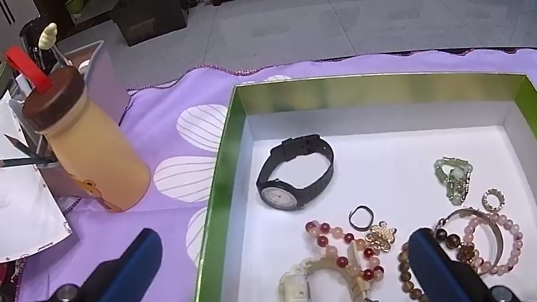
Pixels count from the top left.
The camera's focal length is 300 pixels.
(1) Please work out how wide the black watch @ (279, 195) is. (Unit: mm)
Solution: It's about 77 millimetres across.
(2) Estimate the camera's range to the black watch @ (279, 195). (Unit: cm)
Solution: 23.4 centimetres, roughly.
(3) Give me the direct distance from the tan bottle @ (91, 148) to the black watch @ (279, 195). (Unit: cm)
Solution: 16.4 centimetres
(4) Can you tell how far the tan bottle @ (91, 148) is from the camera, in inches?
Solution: Maybe 8.6 inches.
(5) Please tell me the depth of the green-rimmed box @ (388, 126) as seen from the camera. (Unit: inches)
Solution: 10.9 inches, roughly.
